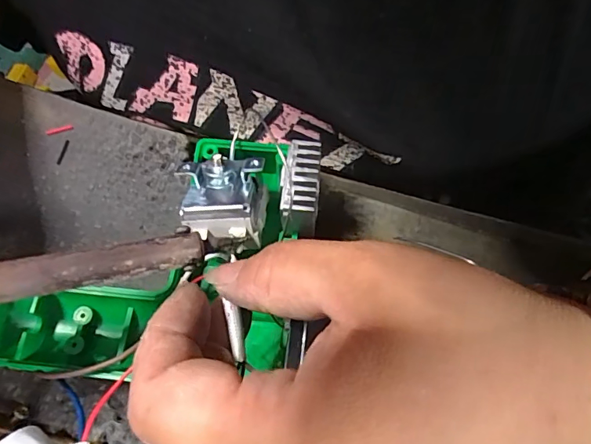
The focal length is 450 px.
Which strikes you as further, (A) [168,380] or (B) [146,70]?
(B) [146,70]

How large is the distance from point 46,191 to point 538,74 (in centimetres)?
23.5

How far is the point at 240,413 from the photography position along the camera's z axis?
0.096 meters

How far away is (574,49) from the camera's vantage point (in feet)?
0.589

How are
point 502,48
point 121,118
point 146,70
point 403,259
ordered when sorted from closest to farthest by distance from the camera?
point 403,259 → point 502,48 → point 146,70 → point 121,118

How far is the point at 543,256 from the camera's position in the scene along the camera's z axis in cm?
19.2

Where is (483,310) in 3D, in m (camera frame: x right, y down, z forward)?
(0.042, 0.020, 0.102)

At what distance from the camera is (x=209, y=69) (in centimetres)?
20.6

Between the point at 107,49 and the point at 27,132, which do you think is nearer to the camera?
the point at 107,49

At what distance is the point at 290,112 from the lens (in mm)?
209

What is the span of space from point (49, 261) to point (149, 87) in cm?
11.6

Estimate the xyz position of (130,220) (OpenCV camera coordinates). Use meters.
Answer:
(-0.081, -0.001, 0.221)

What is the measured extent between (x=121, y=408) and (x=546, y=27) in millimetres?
228

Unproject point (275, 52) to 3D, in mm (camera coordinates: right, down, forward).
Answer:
(-8, -70, 185)

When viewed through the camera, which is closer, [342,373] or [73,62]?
[342,373]

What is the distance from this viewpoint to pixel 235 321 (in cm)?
14.5

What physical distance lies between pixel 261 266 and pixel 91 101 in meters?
0.175

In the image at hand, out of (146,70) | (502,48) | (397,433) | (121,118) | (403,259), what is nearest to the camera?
(397,433)

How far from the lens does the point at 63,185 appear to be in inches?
9.08

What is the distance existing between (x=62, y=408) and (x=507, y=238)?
0.681 ft

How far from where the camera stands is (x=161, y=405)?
101 mm

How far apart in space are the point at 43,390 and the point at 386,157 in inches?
7.11

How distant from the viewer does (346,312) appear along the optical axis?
11.1 centimetres
